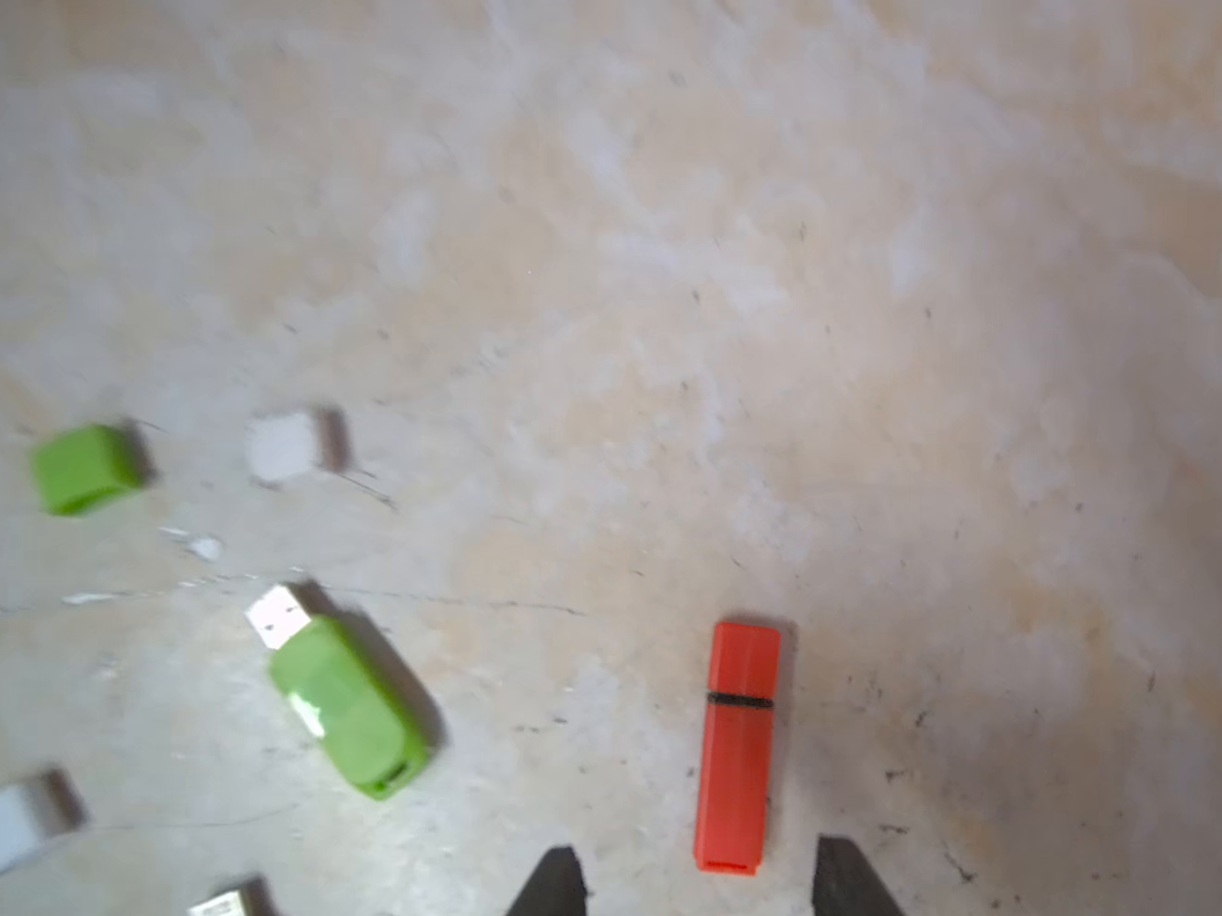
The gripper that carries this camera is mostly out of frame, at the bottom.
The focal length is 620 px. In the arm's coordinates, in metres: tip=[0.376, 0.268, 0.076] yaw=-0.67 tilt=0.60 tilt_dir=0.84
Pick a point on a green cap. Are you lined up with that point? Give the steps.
Green cap: at (81, 466)
Where the gripper would land if lowered straight down: (685, 790)
Gap right in the image ≈ -0.154 m
Gap up in the image ≈ 0.075 m
Image right, in the arm's axes = (cos(yaw), sin(yaw)) = (cos(-0.67), sin(-0.67)) = (0.784, -0.621)
Image up, in the arm's axes = (-sin(yaw), cos(yaw)) = (0.621, 0.784)
Move = gap right · image right + gap up · image up = -0.154 · (0.784, -0.621) + 0.075 · (0.621, 0.784) = (-0.074, 0.154) m
Goal = tip + move = (0.376, 0.268) + (-0.074, 0.154) = (0.302, 0.422) m
Length of the move = √((-0.074)² + 0.154²) = 0.171 m
Lined up (within 0.02 m)? 0.171 ≥ 0.02, so no
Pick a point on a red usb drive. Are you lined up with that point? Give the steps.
Red usb drive: at (744, 646)
Where the gripper would land if lowered straight down: (685, 790)
Gap right in the image ≈ 0.014 m
Gap up in the image ≈ 0.034 m
Image right, in the arm's axes = (cos(yaw), sin(yaw)) = (cos(-0.67), sin(-0.67)) = (0.784, -0.621)
Image up, in the arm's axes = (-sin(yaw), cos(yaw)) = (0.621, 0.784)
Move = gap right · image right + gap up · image up = 0.014 · (0.784, -0.621) + 0.034 · (0.621, 0.784) = (0.032, 0.018) m
Goal = tip + move = (0.376, 0.268) + (0.032, 0.018) = (0.408, 0.286) m
Length of the move = √(0.032² + 0.018²) = 0.037 m
Lined up (within 0.02 m)? 0.037 ≥ 0.02, so no
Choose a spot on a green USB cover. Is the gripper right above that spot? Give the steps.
Green USB cover: at (345, 703)
Where the gripper would land if lowered straight down: (685, 790)
Gap right in the image ≈ -0.084 m
Gap up in the image ≈ 0.020 m
Image right, in the arm's axes = (cos(yaw), sin(yaw)) = (cos(-0.67), sin(-0.67)) = (0.784, -0.621)
Image up, in the arm's axes = (-sin(yaw), cos(yaw)) = (0.621, 0.784)
Move = gap right · image right + gap up · image up = -0.084 · (0.784, -0.621) + 0.020 · (0.621, 0.784) = (-0.053, 0.068) m
Goal = tip + move = (0.376, 0.268) + (-0.053, 0.068) = (0.323, 0.336) m
Length of the move = √((-0.053)² + 0.068²) = 0.086 m
Lined up (within 0.02 m)? 0.086 ≥ 0.02, so no
